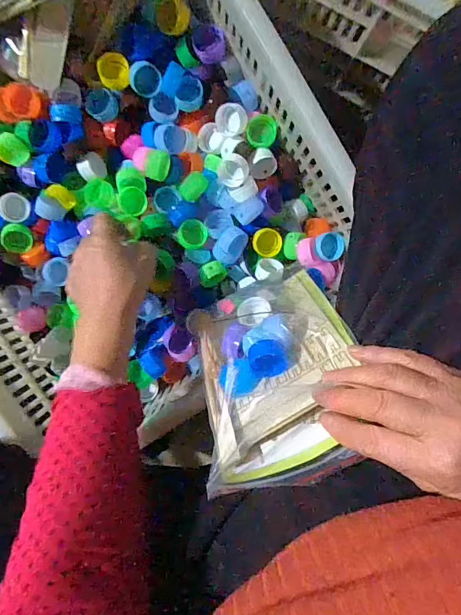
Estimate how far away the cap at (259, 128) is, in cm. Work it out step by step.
Edges: (260, 113), (260, 148)
Physical size ≈ 3.8 cm
Size in the image = 148 - 113 = 35 px
Focal length ≈ 400 px
Depth = focal length * physical size / size in the image = 400 * 3.8 / 35 = 43.4 cm
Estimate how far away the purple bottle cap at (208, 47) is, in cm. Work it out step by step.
Edges: (208, 24), (208, 65)
Physical size ≈ 4.2 cm
Size in the image = 65 - 24 = 41 px
Depth = focal length * physical size / size in the image = 400 * 4.2 / 41 = 41.0 cm
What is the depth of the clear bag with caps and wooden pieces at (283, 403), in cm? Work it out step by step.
Edges: (274, 274), (299, 484)
Physical size ≈ 18.7 cm
Size in the image = sqrt((299 - 274)^2 + (484 - 274)^2) = 211 px
Depth = focal length * physical size / size in the image = 400 * 18.7 / 211 = 35.5 cm
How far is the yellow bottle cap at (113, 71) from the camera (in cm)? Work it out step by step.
Edges: (113, 52), (113, 90)
Physical size ≈ 4.1 cm
Size in the image = 90 - 52 = 38 px
Depth = focal length * physical size / size in the image = 400 * 4.1 / 38 = 43.2 cm
